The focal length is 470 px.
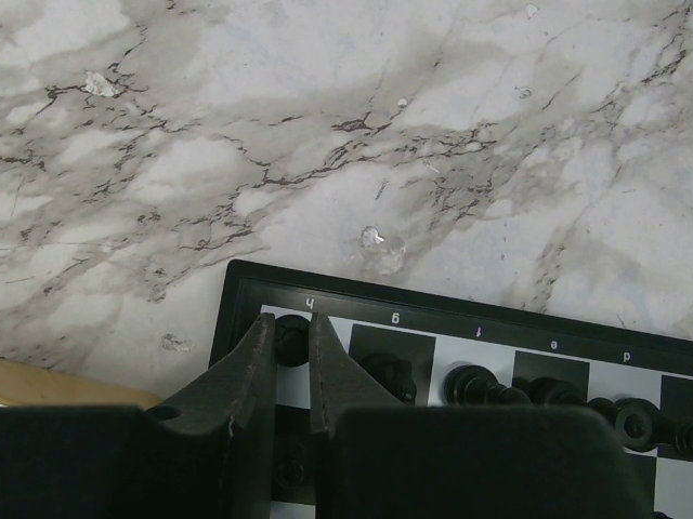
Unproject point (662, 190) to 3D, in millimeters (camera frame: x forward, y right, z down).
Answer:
(223, 144, -31)

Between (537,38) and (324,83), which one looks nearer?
(324,83)

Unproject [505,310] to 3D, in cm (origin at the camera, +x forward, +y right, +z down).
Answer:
(18.1, 6.0, 2.0)

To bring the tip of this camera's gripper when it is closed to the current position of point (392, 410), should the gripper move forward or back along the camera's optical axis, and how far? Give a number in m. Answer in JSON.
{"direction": "back", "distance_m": 0.114}

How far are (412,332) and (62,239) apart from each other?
0.435 ft

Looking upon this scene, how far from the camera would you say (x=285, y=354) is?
0.16 metres

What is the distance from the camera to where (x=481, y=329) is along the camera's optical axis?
0.18 m

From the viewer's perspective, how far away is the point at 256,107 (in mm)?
187

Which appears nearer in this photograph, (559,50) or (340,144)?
(340,144)

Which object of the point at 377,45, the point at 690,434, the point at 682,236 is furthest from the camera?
the point at 682,236

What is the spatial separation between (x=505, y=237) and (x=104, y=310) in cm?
16.2

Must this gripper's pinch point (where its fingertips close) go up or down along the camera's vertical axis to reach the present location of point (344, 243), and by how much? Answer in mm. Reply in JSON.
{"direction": "up", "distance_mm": 27}

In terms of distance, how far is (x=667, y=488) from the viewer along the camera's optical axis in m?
0.18

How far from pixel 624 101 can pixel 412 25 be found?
4.16 inches

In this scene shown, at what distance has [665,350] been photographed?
19.3 centimetres

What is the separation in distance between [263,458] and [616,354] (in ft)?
0.51

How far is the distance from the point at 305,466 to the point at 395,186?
11.3cm

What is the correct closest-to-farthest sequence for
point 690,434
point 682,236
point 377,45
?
point 690,434, point 377,45, point 682,236

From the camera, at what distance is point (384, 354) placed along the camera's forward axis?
0.543 feet

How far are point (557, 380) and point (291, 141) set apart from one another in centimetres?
13.7

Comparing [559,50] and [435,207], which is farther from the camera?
[559,50]

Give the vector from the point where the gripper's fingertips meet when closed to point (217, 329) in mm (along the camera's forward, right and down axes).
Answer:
(11, -28, 3)

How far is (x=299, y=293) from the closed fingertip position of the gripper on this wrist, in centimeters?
1.9

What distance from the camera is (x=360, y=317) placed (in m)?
0.17

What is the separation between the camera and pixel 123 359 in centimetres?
16.5

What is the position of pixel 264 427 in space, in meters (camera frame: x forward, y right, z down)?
(0.095, -0.017, 0.034)

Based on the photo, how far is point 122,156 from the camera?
174 millimetres
